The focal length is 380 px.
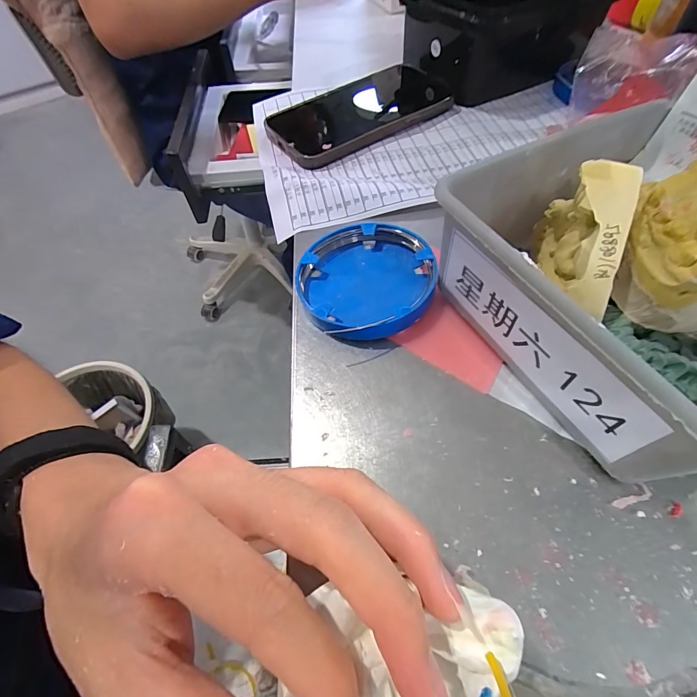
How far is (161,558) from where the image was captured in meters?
0.09

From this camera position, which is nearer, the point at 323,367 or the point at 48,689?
the point at 323,367

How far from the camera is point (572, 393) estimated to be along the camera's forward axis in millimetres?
154

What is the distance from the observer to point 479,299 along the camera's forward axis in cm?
18.1

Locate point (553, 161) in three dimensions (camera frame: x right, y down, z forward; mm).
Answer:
(109, -99, 201)

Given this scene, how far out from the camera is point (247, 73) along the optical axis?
70.9 centimetres

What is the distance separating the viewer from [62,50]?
72.5cm

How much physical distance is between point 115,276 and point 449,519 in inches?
64.34

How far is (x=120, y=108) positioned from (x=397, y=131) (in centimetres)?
79.0

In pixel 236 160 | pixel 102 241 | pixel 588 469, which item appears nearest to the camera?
pixel 588 469

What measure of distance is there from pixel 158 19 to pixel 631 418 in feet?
2.47

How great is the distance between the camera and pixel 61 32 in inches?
27.65

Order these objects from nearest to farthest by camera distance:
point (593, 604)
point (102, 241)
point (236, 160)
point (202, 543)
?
1. point (202, 543)
2. point (593, 604)
3. point (236, 160)
4. point (102, 241)

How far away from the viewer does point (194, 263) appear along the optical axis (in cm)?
143.9

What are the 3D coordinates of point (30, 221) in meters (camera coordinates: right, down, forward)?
(-1.365, -0.544, 1.628)

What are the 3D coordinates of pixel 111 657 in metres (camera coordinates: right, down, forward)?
(-0.067, 0.087, 0.107)

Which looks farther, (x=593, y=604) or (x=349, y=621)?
(x=593, y=604)

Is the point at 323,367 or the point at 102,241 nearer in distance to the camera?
the point at 323,367

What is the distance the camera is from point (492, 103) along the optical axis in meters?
0.35

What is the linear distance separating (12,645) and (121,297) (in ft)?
4.42

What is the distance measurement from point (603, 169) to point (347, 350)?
0.463ft

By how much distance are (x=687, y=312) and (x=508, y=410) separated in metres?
0.09

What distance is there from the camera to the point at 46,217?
1.64 meters
